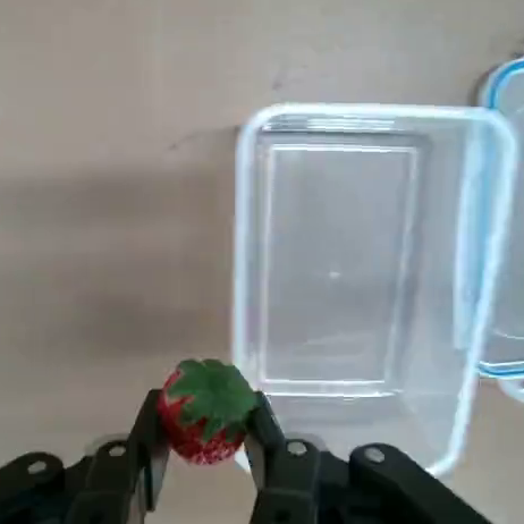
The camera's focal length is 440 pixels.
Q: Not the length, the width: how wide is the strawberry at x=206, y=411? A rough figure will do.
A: 3 cm.
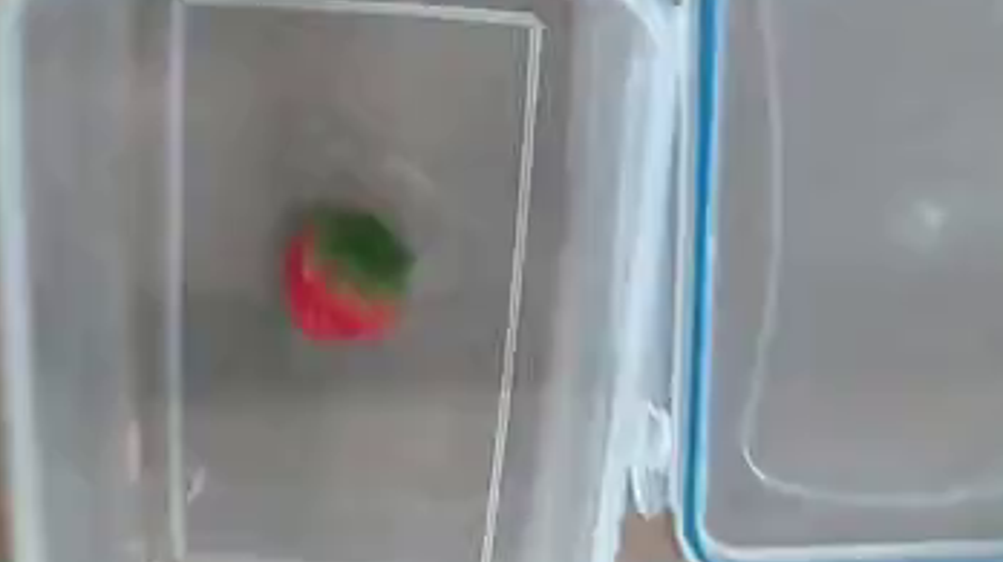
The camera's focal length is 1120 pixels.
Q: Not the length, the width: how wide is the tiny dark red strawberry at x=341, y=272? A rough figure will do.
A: 3 cm.
